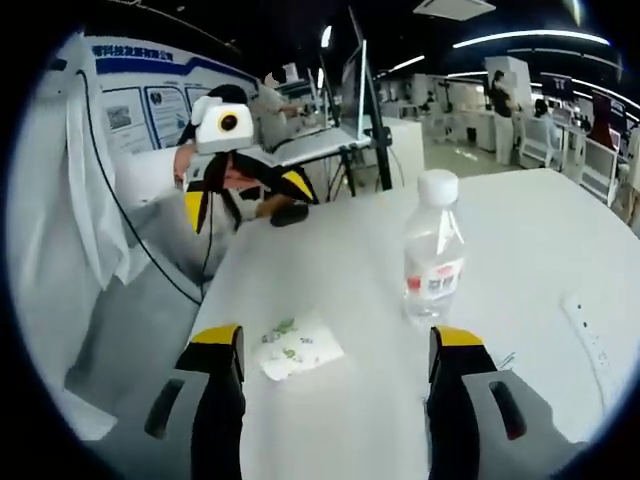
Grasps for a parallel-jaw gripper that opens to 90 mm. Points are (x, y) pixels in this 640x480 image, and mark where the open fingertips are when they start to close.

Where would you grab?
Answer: [[261, 370], [331, 330]]

